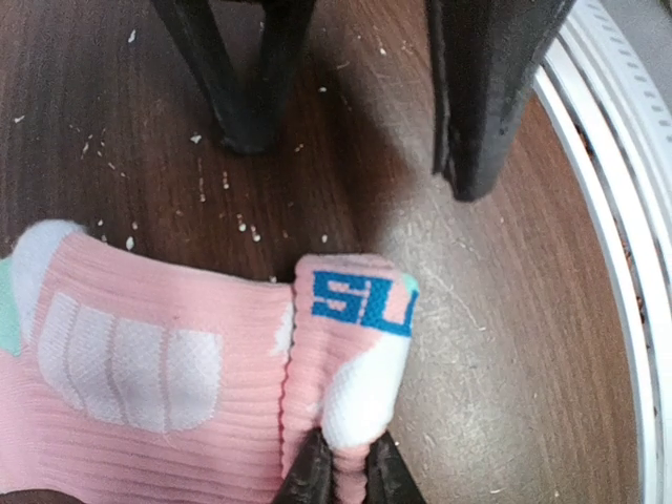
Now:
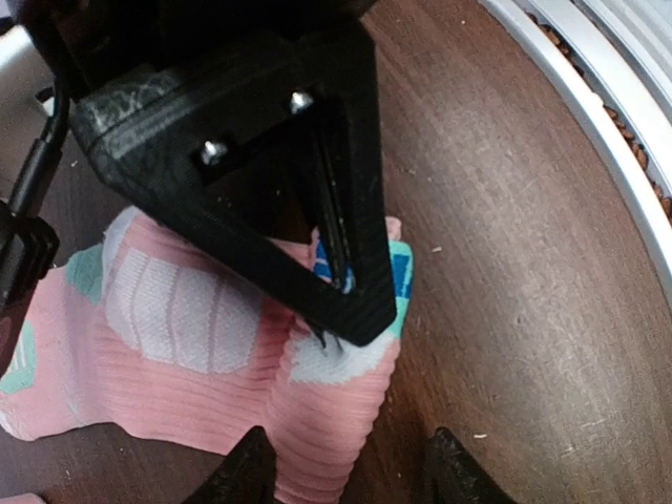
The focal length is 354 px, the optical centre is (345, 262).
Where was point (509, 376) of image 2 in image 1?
[522, 441]
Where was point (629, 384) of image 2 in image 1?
[599, 443]
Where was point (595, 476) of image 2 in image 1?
out of view
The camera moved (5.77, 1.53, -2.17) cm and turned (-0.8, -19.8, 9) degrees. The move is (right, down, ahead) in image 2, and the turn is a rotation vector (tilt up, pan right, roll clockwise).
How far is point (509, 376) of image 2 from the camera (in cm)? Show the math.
In image 1: (522, 441)
Lens distortion: too large to triangulate
Depth ≈ 10.3 cm
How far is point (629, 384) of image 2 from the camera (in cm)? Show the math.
In image 1: (599, 443)
Lens distortion: too large to triangulate
Depth ≈ 9.1 cm
